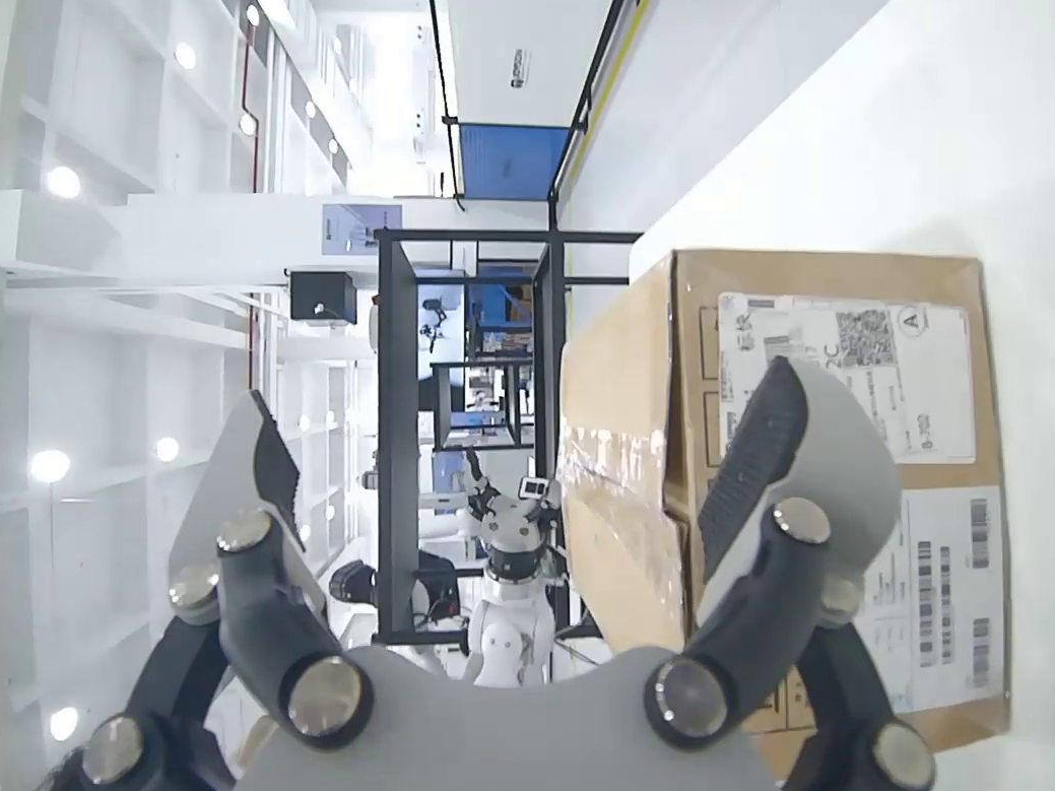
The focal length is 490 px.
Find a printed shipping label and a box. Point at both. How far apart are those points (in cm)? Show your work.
Printed shipping label: pixel (932, 625), depth ≈ 21.1 cm
Box: pixel (661, 376), depth ≈ 23.9 cm
Gap across the image ≈ 16.2 cm
Depth gap = 23.9 - 21.1 = 2.8 cm
Straight-line distance = √(gap across the image² + depth gap²) = √(16.2² + 2.8²) = 16.4 cm
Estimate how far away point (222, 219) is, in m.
3.78
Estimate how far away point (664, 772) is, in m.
0.05
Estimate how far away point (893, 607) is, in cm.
21.1
